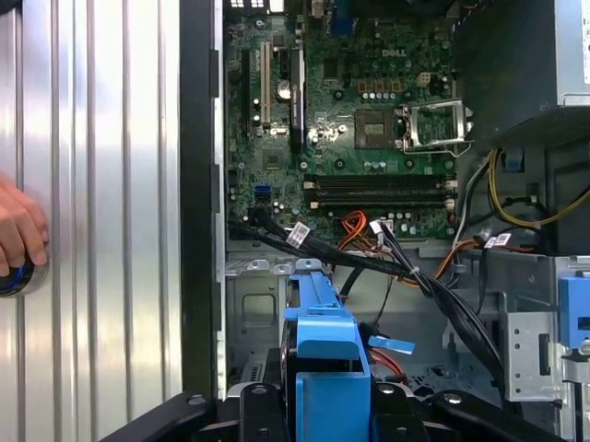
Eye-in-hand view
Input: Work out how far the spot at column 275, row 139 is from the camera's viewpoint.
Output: The spot at column 275, row 139 appears at a camera distance of 39.0 centimeters.
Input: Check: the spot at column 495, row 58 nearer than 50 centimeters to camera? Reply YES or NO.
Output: YES
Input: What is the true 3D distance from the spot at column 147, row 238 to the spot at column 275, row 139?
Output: The spot at column 147, row 238 and the spot at column 275, row 139 are 17.8 centimeters apart.
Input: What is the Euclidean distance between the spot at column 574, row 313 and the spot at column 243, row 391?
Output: From the spot at column 574, row 313 to the spot at column 243, row 391 it is 23.6 centimeters.
